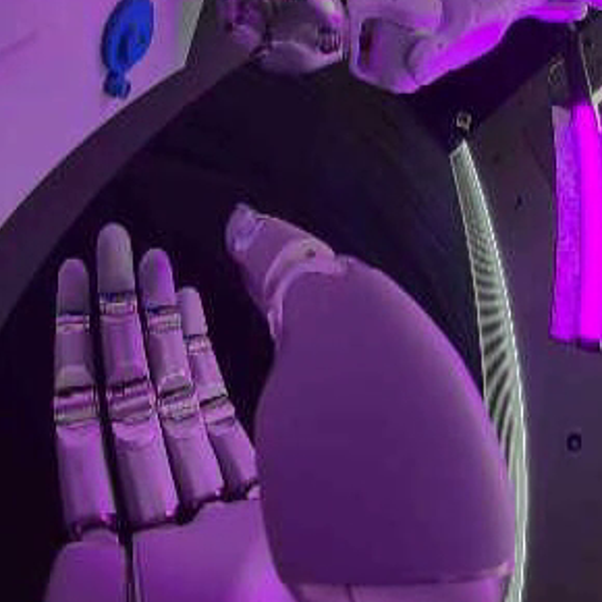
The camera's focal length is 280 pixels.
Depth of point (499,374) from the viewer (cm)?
~131.2 centimeters

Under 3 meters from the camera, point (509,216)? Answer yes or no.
yes

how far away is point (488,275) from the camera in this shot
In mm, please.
~1696 millimeters

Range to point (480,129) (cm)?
~249.3 centimeters

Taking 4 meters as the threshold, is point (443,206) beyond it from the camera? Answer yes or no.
no

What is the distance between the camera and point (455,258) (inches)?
~65.5 inches

